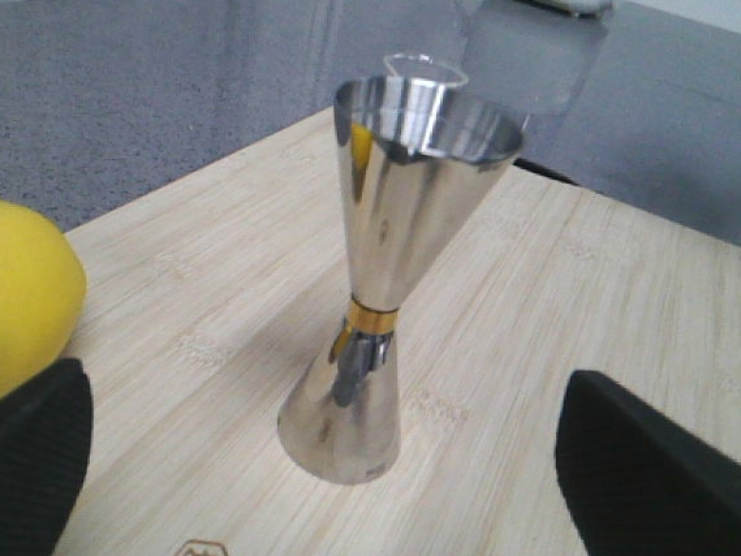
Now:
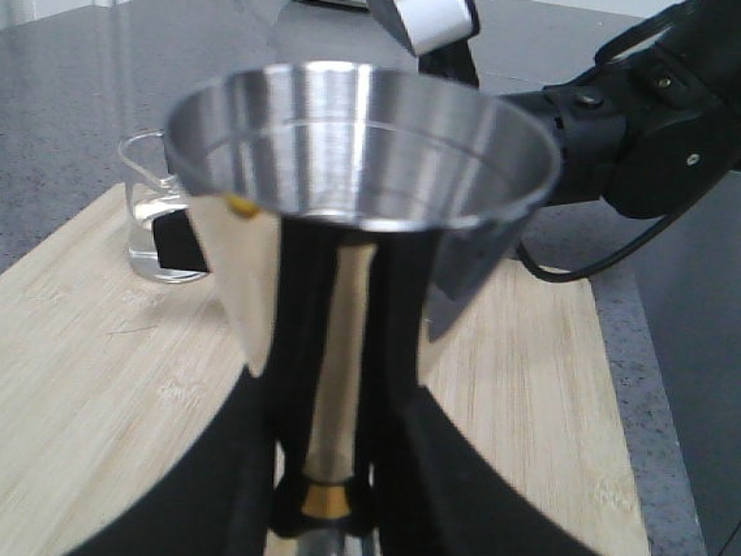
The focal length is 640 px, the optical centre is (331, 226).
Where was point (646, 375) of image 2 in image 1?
out of view
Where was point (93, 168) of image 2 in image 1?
[321, 90]
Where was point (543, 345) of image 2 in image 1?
[697, 287]
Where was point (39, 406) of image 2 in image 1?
[297, 219]
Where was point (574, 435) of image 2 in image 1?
[712, 347]
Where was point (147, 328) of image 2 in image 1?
hidden
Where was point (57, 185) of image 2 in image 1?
[295, 96]
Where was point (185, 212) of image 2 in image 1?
hidden
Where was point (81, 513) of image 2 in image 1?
[327, 282]
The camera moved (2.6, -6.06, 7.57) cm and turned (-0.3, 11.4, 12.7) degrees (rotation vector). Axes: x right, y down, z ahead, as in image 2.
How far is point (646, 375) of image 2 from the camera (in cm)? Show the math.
Match in image 1: out of view, so can't triangulate
Depth ≈ 31.8 cm
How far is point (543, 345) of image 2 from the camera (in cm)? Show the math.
Match in image 1: (697, 287)
Lens distortion: small
With the camera's turn undone = (697, 287) rotated by (0.3, -11.4, -12.7) degrees = (548, 217)
Shift in y = 217 − 345 = -128 px
Pixels from centre = 217 − 226 = -9 px
Depth = (focal length × move down − pixels from centre × move ahead) ÷ shift = (640 × (-6.06) − (-9) × 7.57) ÷ (-128) = (-3878.4 − (-68.13)) ÷ (-128) = -3810.27 ÷ (-128) = 29.8 cm
